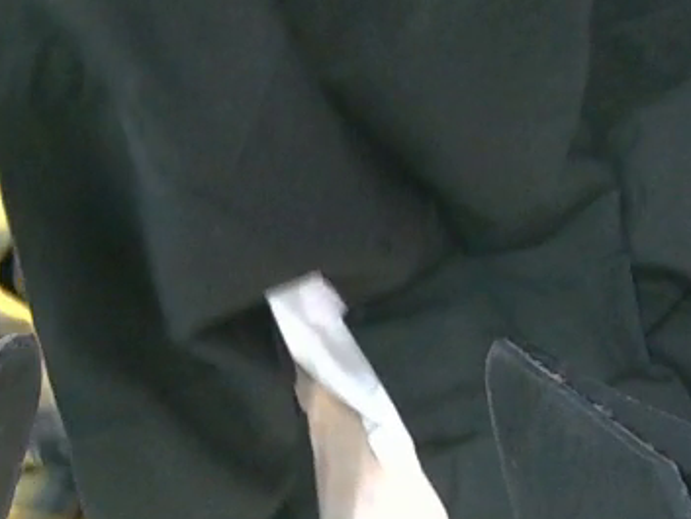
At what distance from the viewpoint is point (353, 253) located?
31.1cm

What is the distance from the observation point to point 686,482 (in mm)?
85

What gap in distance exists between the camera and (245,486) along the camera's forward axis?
34.8 cm

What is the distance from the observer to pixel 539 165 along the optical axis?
36.7 cm

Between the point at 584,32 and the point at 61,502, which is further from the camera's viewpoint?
the point at 61,502

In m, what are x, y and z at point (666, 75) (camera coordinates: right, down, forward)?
(0.178, -0.103, 0.440)

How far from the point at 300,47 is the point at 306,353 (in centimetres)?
30.6

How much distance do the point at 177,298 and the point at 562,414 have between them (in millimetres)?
143

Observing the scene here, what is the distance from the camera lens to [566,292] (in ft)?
1.61

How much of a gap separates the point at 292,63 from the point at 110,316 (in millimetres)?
101

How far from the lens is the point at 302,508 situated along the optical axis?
0.47 meters

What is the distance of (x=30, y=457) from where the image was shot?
443 mm

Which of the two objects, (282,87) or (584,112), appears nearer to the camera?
(282,87)

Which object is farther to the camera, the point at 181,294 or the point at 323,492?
the point at 323,492

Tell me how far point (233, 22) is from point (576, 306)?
1.136 ft

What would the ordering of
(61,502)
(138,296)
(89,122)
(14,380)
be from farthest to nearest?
1. (61,502)
2. (138,296)
3. (89,122)
4. (14,380)

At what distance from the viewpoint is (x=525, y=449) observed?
0.13 meters

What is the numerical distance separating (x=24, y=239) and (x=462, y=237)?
271 millimetres

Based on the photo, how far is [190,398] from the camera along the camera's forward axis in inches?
11.56

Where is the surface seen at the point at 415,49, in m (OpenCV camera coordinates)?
(0.025, -0.076, 0.279)

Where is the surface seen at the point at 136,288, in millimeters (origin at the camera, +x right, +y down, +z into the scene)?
(-69, 10, 248)

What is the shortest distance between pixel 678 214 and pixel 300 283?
29.9 centimetres

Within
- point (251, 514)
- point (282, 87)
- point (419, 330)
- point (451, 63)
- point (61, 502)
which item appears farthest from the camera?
point (419, 330)
